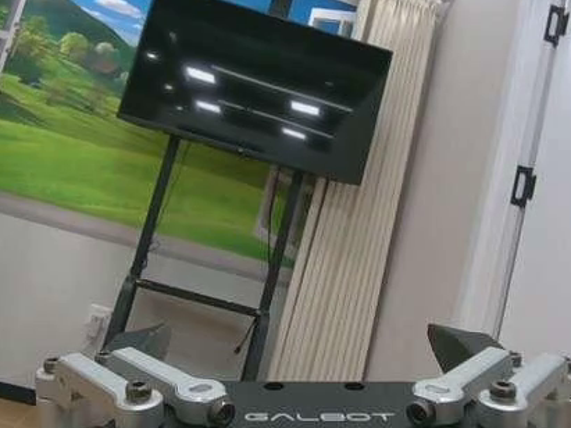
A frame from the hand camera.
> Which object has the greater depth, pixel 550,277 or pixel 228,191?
Pixel 228,191.
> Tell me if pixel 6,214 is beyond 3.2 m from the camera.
No.
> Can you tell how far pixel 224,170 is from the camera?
2.27 m.
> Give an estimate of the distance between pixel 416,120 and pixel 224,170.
0.86 m.
